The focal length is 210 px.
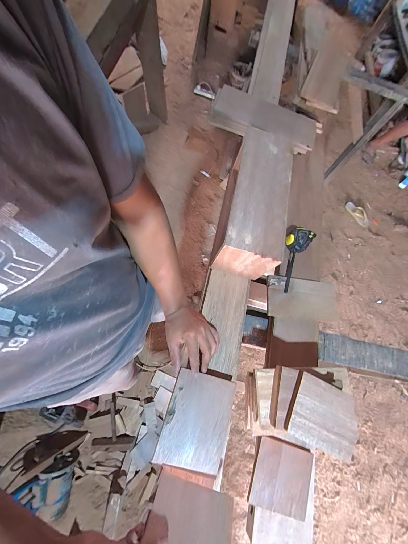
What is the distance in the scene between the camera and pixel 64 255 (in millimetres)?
191

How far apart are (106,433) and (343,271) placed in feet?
5.64

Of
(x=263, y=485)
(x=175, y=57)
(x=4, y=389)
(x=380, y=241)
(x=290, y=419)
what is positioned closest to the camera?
(x=4, y=389)

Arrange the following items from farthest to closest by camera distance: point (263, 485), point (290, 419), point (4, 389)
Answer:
point (263, 485)
point (290, 419)
point (4, 389)

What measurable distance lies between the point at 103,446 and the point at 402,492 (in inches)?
60.09

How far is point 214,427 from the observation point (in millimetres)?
431

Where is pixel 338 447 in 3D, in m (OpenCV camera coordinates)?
(0.238, 0.311, 0.375)

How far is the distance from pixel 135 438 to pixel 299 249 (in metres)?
1.15

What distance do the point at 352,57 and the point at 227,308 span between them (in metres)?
2.34

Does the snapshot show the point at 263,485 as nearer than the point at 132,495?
Yes

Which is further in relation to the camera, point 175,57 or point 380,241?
point 175,57

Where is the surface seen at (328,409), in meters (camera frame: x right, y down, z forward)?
(0.230, 0.255, 0.393)

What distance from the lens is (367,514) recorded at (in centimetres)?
106.8

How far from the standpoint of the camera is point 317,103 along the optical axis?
2.345 feet

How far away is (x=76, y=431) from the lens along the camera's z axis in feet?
3.39

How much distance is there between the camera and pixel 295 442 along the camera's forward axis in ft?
1.58

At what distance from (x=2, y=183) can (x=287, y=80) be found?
1342mm

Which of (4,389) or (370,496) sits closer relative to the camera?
(4,389)

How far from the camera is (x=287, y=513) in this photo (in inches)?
16.98

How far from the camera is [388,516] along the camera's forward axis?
42.00 inches

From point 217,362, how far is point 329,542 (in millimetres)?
1358

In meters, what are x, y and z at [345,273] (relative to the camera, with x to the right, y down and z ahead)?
(0.991, 0.014, 1.485)

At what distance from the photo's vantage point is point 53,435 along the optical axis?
3.266 ft
